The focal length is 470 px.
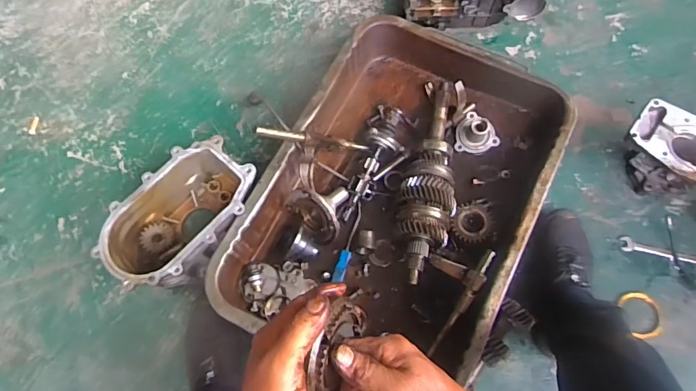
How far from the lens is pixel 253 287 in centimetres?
82.6

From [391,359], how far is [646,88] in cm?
91.5

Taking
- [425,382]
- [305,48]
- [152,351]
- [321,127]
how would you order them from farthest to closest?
1. [305,48]
2. [321,127]
3. [152,351]
4. [425,382]

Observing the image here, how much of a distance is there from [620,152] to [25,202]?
1136 mm

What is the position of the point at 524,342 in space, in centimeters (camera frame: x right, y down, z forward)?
(30.0, 25.0, 78.5)

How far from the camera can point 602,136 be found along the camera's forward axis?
0.90 m

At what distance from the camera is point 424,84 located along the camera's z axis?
951 millimetres

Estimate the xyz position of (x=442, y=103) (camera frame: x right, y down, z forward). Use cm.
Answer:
(18.7, -18.0, 91.9)

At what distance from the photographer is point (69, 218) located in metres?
0.89

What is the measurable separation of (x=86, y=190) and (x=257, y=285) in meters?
0.39

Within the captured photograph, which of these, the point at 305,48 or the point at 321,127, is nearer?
the point at 321,127

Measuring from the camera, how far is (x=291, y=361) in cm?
32.2

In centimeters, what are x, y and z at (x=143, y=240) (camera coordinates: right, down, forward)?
(-35.8, 7.9, 81.6)

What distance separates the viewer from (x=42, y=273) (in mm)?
856

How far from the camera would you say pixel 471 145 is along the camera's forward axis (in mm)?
916

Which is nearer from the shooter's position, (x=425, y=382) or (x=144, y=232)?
(x=425, y=382)

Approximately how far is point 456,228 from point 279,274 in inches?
12.90

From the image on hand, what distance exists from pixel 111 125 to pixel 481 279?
78.0 centimetres

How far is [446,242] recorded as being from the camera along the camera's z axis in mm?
782

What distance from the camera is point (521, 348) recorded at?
78.3cm

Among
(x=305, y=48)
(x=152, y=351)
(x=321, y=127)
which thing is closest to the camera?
(x=152, y=351)

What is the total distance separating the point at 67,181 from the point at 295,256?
485mm
